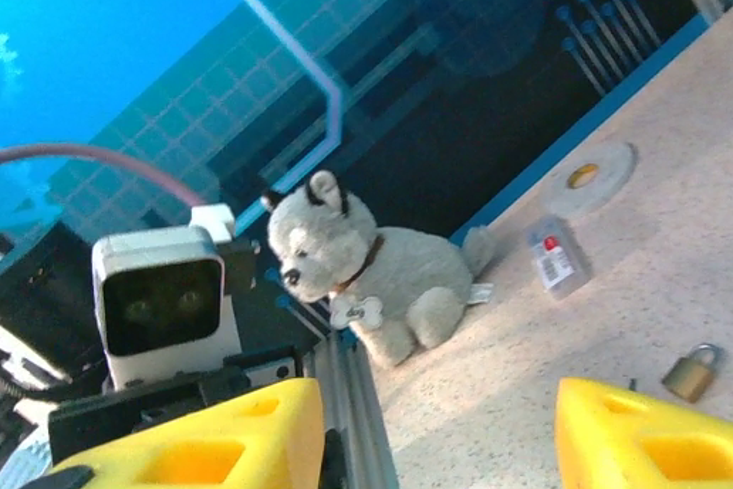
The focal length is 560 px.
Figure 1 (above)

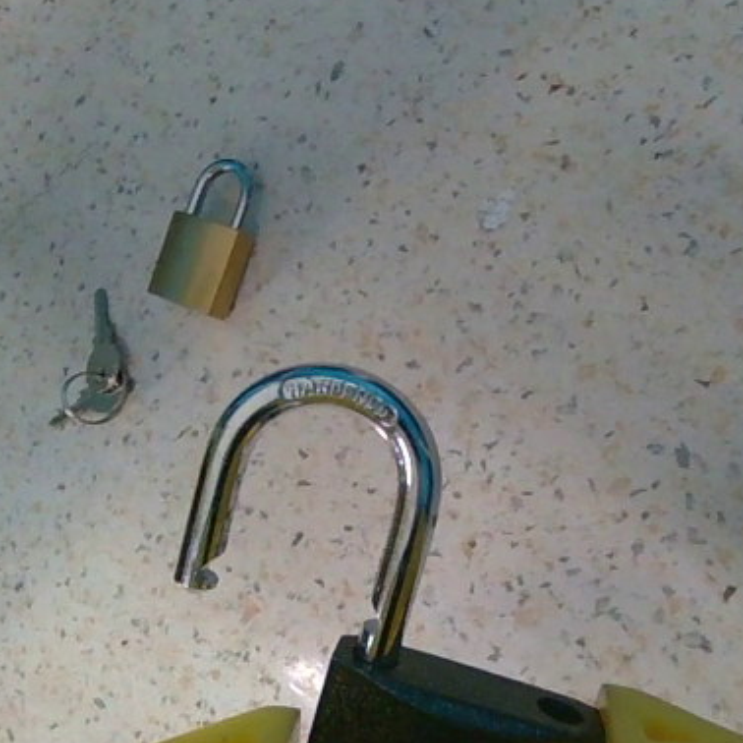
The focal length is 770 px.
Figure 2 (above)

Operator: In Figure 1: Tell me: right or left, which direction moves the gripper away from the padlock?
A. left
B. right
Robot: A
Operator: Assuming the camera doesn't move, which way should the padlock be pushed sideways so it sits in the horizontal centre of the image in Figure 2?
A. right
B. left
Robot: A
